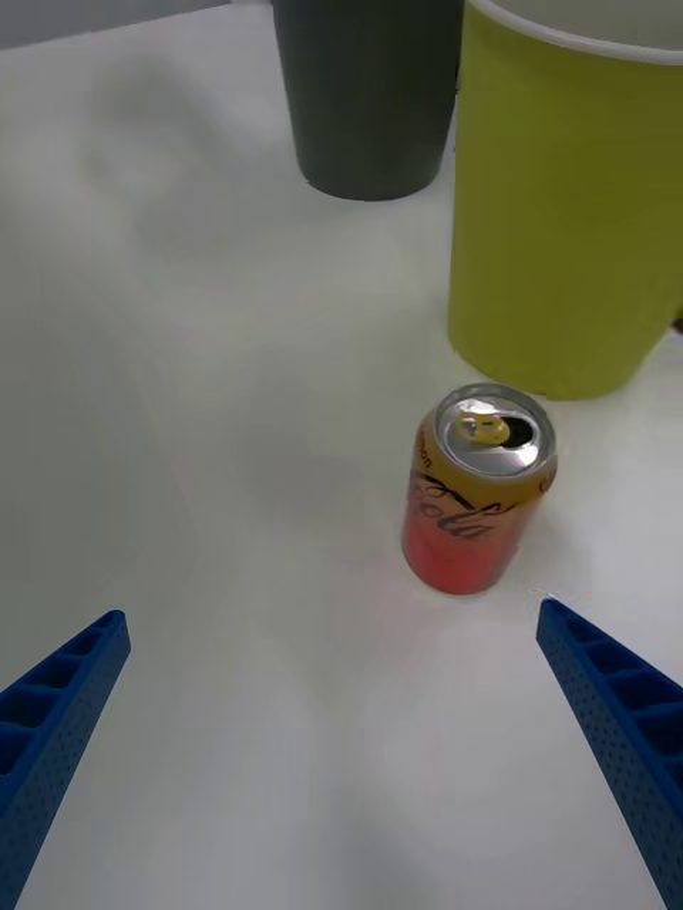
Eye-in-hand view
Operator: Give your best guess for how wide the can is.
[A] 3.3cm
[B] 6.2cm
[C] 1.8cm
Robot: [B]
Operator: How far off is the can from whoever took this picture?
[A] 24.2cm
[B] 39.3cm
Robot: [A]
